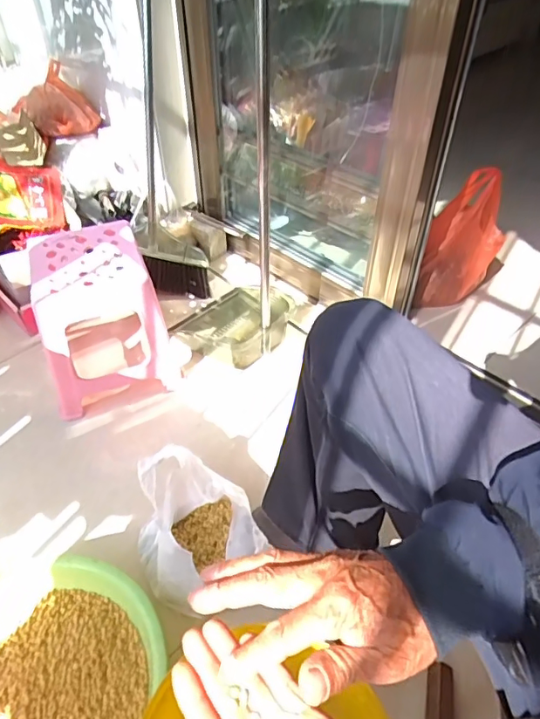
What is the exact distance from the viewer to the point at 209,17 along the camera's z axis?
1192 millimetres

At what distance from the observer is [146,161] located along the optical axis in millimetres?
1288

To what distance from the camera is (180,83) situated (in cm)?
124.2

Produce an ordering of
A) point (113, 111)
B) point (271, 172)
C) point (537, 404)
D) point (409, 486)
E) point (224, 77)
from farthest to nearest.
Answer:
point (224, 77) → point (113, 111) → point (271, 172) → point (537, 404) → point (409, 486)

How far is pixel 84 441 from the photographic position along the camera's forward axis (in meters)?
1.01

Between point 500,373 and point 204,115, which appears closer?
point 500,373

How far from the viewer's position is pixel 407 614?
32.8cm

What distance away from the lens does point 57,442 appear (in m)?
1.00

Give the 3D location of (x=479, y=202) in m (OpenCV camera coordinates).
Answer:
(0.491, -0.369, 1.187)

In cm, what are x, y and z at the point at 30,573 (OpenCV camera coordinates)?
(-37.5, 33.4, 77.9)

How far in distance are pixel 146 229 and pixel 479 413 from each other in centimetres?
101.0

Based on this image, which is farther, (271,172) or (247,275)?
(247,275)

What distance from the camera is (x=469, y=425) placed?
0.46 m

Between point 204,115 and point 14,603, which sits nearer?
point 14,603

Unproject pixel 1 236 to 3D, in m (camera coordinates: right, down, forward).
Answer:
(-0.679, -0.312, 1.216)

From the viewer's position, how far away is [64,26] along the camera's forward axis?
129.6 centimetres

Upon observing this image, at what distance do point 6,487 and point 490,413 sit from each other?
0.87 meters

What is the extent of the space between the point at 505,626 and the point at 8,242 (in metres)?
1.30

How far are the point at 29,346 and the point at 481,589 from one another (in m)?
1.12

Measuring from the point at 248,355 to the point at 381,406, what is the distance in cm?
66.2

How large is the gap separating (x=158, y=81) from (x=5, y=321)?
0.71m

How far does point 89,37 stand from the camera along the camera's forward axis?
1269 millimetres

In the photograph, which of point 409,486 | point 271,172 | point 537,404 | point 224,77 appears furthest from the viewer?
point 224,77
